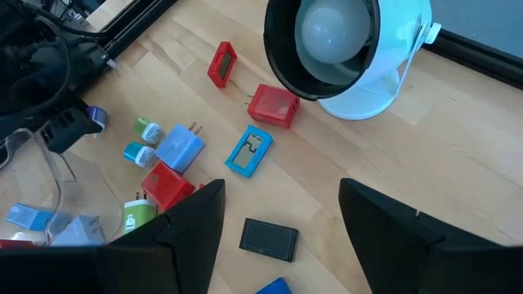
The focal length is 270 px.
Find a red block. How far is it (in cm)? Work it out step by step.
Location: (272, 104)
Endpoints: (251, 100), (296, 112)
Size in the image = sqrt((296 - 251)**2 + (112 - 100)**2) = 47 px
Real size ~ 6.2 cm
Depth = focal length * real size / size in the image = 270 * 6.2 / 47 = 35.6 cm
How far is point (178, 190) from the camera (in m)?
0.339
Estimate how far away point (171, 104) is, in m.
0.435
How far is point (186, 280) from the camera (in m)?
0.066
